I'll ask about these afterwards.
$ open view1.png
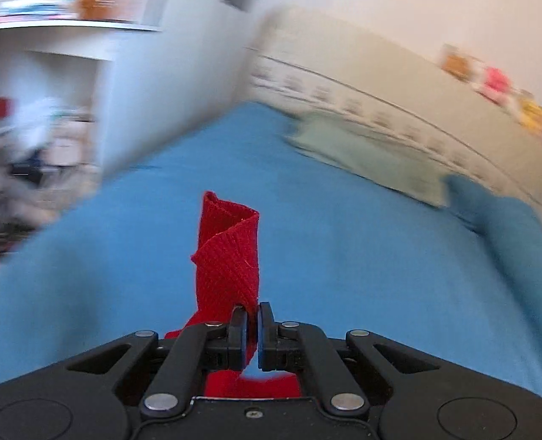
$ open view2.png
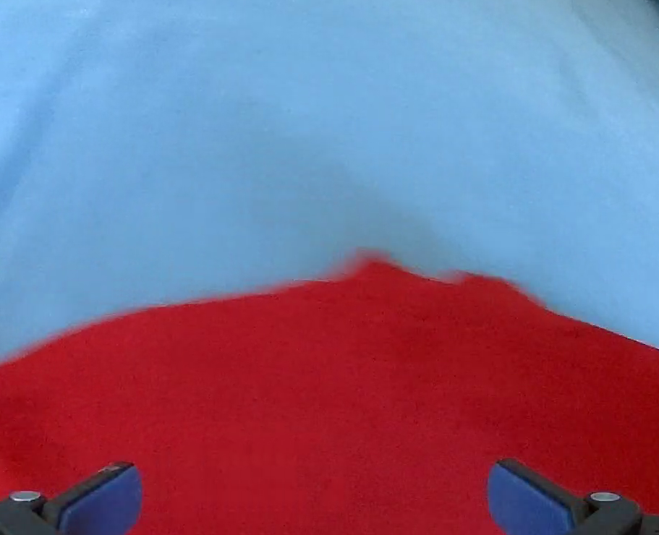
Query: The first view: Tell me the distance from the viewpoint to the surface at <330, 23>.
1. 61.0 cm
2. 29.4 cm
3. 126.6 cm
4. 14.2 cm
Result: 3
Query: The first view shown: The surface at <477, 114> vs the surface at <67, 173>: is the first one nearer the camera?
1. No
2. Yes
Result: 1
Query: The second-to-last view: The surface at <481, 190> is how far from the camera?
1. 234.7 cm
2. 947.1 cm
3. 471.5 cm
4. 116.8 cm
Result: 4
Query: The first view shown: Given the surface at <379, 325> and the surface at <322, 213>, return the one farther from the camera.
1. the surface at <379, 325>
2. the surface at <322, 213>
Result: 2
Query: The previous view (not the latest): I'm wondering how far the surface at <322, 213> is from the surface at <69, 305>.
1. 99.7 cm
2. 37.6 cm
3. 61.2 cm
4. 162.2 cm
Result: 3
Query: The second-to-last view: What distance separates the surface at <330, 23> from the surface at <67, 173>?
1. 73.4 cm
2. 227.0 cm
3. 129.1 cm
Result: 3
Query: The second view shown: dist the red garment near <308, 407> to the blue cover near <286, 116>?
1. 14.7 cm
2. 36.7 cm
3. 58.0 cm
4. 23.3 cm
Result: 4
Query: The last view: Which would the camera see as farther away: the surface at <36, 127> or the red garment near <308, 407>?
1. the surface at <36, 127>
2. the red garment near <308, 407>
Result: 1
